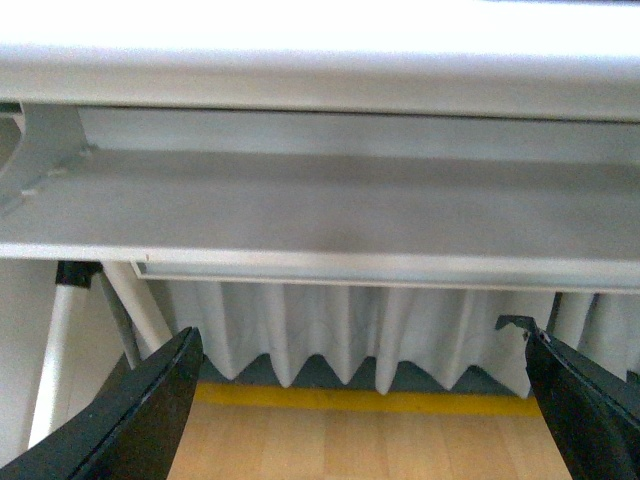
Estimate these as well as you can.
Query: Range to the spot at pixel (346, 300)? Answer in a sentence.
Result: It's about 30.7 inches away.
Query: how far away is the spot at pixel (533, 351) from the spot at pixel (346, 300)
Tell me briefly.
Result: Looks like 27.1 inches.
Query: How far does the camera sit from the spot at pixel (265, 416)? Tell me briefly.
Result: 31.5 inches or so.
Query: Which is closest to the camera between the spot at pixel (428, 445) and the spot at pixel (568, 459)? Tell me briefly.
Result: The spot at pixel (568, 459), by the look of it.
